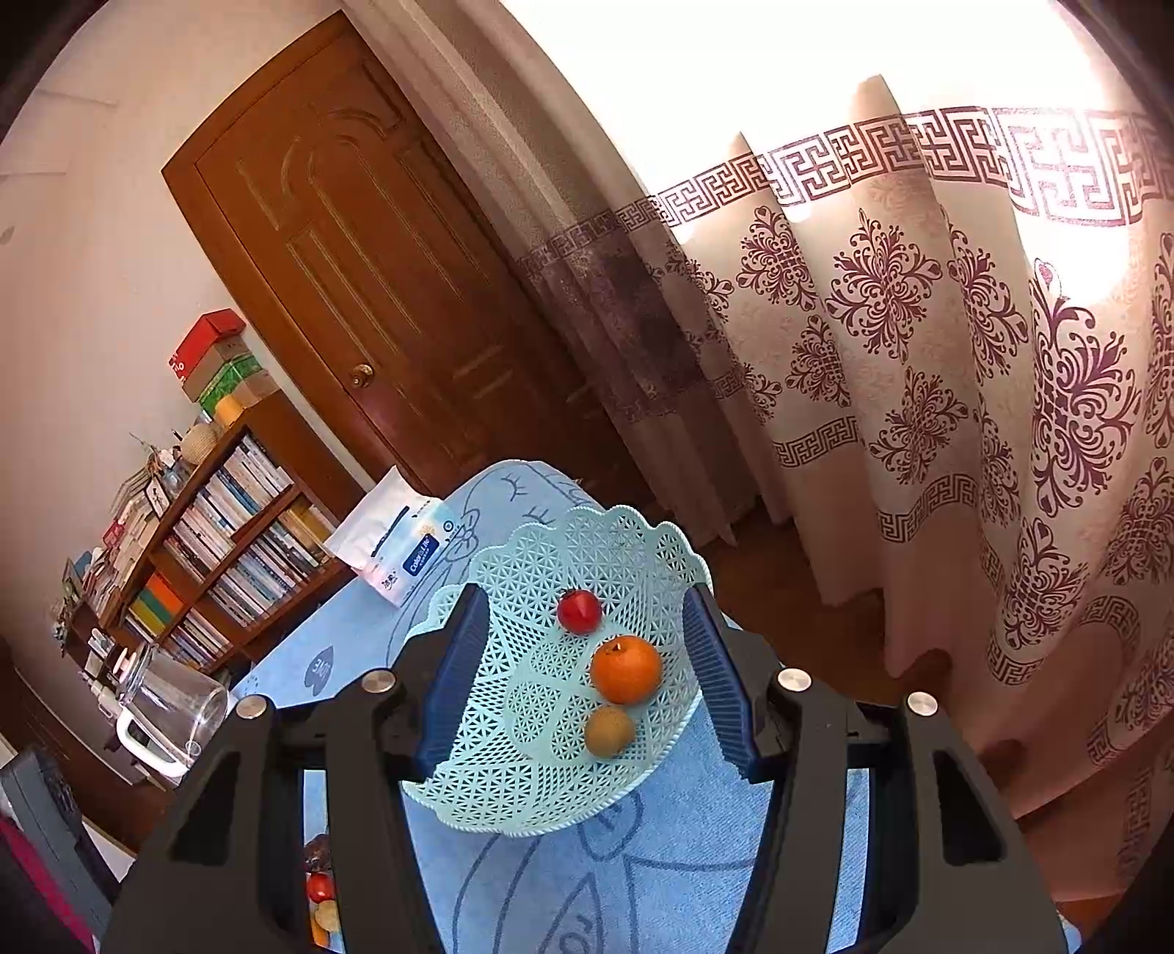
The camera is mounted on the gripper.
teleop here, will the red tomato located at x=580, y=614 fit between the pads at 2 inches open? (yes/no)
yes
The kiwi located at x=609, y=730 or the red tomato located at x=580, y=614: which one is farther away from the camera?
the red tomato
